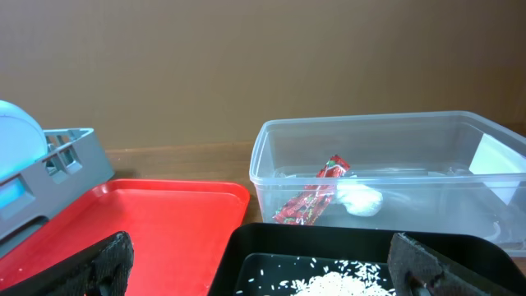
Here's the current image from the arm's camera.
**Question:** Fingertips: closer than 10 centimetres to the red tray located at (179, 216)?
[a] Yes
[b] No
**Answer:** b

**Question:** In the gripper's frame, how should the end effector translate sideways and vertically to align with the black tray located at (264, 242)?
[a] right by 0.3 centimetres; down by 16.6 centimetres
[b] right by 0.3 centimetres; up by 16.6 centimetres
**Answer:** a

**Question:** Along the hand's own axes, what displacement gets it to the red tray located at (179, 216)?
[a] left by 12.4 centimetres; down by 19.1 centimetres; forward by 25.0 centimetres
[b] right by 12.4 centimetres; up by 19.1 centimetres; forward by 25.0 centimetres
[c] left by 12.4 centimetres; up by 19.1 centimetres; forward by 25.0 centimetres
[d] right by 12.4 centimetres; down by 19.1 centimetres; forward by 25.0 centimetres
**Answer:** a

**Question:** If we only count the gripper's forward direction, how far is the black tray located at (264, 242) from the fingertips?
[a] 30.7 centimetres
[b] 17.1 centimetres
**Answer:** b

